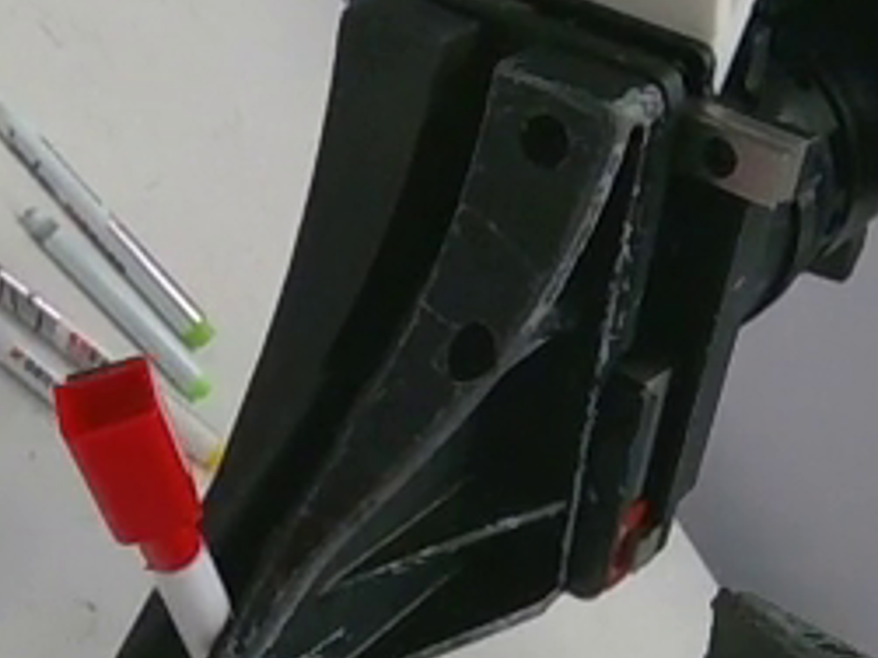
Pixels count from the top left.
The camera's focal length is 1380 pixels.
the red cap at (110, 411) how wide
Answer in inches. Format: JSON
Answer: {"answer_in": 0.5}
what is distance of the red cap at (110, 411) to the camera
Answer in inches. Format: JSON
Answer: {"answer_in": 7.0}
